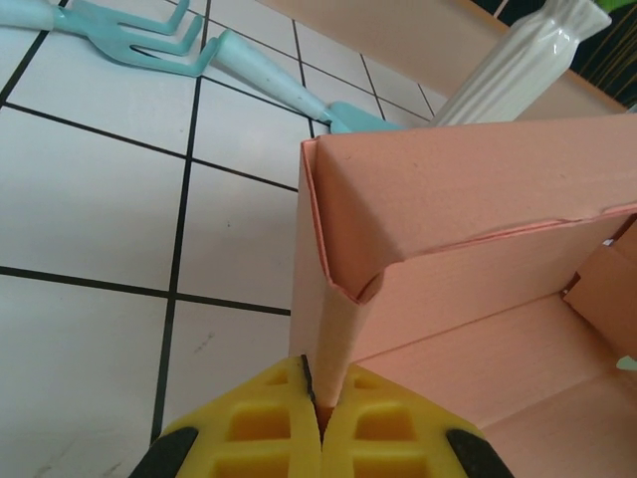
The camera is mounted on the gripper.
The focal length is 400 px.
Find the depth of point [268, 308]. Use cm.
About 21.5cm.
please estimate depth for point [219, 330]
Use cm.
About 19.3cm.
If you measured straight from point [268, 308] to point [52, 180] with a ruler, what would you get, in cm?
About 12.7cm.
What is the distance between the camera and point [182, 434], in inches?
About 2.4in.
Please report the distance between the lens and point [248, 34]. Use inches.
About 15.5in.
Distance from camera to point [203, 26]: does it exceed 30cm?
Yep.
